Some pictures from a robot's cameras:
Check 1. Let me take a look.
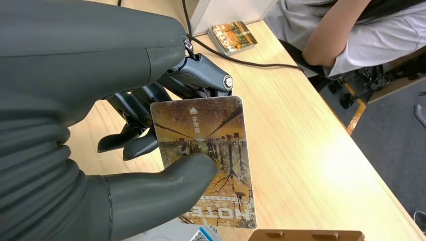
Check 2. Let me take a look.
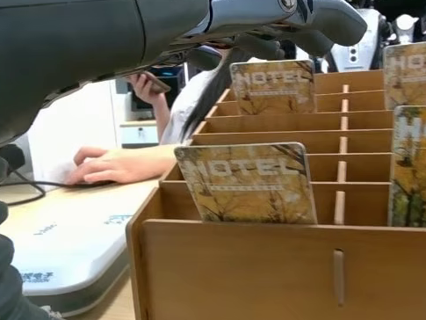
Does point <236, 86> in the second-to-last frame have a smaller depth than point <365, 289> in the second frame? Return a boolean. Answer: False
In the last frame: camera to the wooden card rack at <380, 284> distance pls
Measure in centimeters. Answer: 15.3 centimetres
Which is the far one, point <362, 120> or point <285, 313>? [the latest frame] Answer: Point <362, 120>
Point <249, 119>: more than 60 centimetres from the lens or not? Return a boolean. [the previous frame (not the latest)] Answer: False
